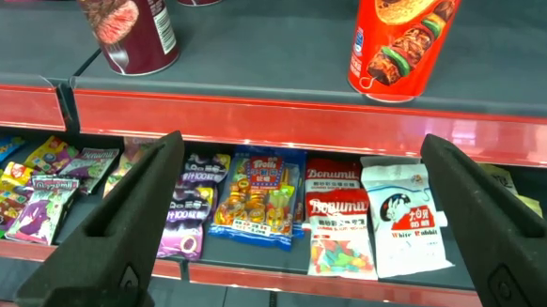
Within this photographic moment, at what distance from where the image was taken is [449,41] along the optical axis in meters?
0.31

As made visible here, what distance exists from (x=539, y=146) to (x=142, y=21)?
0.33 meters

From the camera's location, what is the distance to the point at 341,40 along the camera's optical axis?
31.4 centimetres

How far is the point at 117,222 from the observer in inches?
3.35

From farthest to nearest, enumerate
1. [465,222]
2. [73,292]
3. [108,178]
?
[108,178]
[465,222]
[73,292]

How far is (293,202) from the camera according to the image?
2.007ft

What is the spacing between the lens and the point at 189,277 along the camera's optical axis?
23.16 inches

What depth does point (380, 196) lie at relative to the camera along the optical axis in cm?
58.7

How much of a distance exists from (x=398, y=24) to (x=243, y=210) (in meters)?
0.47

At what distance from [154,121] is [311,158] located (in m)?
0.48

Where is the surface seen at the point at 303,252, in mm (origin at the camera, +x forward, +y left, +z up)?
(576, -55, -185)

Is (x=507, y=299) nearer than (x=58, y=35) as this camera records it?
Yes

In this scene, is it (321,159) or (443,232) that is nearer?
(443,232)

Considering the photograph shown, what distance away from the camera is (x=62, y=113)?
286 millimetres

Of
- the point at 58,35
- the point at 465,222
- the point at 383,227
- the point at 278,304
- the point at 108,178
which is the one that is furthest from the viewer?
the point at 278,304

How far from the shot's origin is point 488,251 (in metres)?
0.09

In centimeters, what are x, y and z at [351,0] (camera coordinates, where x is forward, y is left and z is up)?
(37.5, -9.5, 18.5)

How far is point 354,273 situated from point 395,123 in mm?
396

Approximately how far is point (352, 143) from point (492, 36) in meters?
0.21

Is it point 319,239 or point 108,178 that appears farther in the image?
point 108,178

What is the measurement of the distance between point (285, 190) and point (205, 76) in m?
0.39

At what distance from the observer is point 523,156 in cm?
23.9

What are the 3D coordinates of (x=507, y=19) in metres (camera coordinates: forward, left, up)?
(0.339, -0.259, 0.149)
